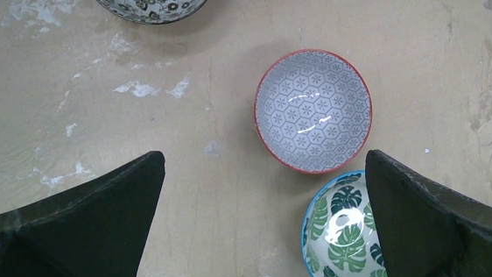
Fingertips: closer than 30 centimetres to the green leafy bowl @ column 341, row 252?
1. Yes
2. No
1
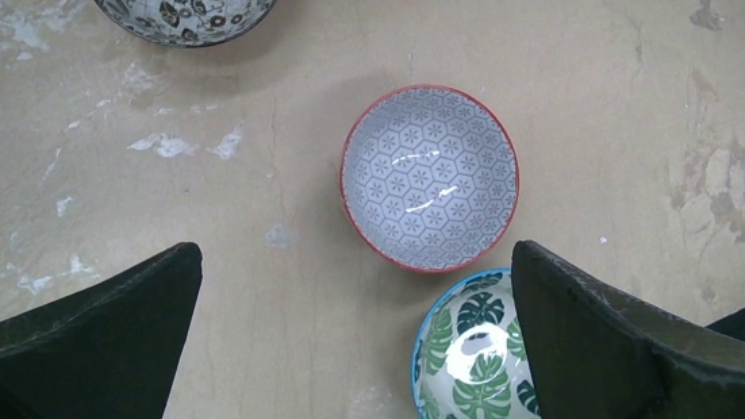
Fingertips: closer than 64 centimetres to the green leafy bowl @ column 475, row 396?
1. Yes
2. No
1
